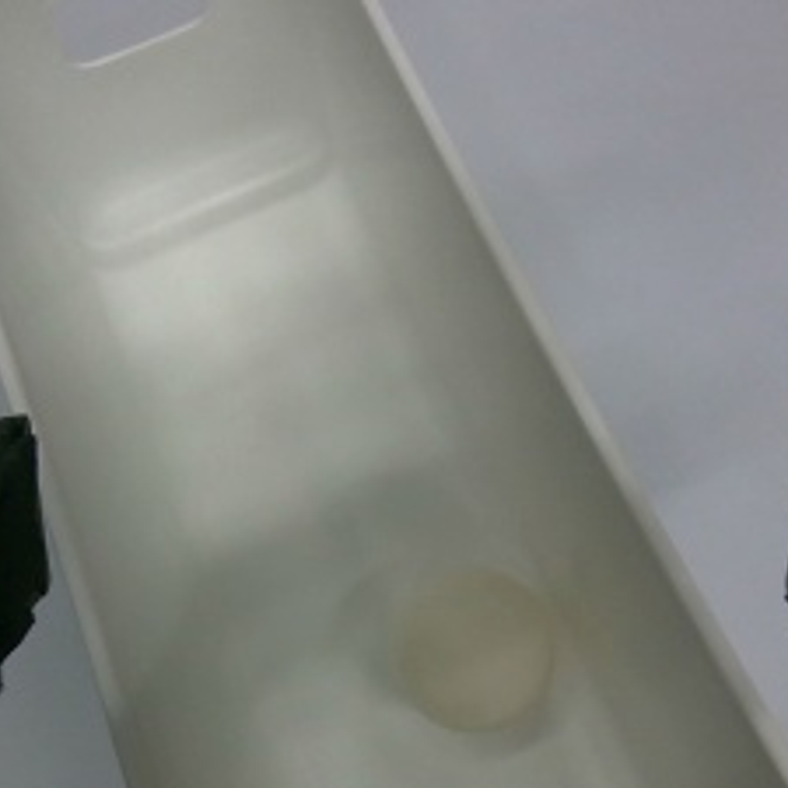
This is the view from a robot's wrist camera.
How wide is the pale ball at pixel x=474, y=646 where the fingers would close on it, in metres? Approximately 0.045 m.
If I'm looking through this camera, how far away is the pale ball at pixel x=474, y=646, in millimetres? Close to 210 mm.
